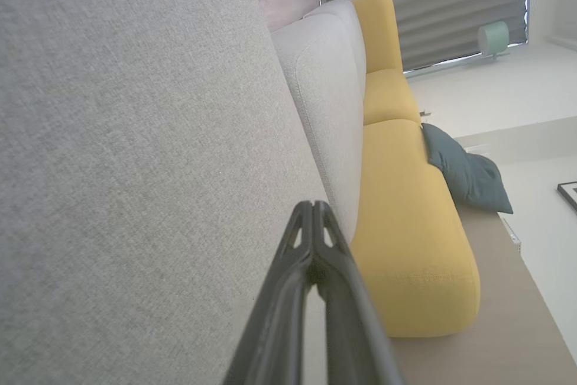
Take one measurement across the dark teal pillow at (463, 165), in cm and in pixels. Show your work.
Physical span: about 46.2 cm
Endpoints: (439, 128), (494, 212)
Span in pixels = sqrt((494 - 439)^2 + (212 - 128)^2) = 100 px
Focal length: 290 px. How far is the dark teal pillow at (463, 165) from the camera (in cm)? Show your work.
Distance = focal length * physical span / span in pixels = 290 * 46.2 / 100 = 134.0 cm
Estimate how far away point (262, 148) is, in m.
0.276
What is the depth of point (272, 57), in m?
0.364
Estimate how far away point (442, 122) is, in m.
2.161
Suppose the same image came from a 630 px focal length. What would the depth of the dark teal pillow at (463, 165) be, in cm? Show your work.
Distance = focal length * physical span / span in pixels = 630 * 46.2 / 100 = 291.1 cm
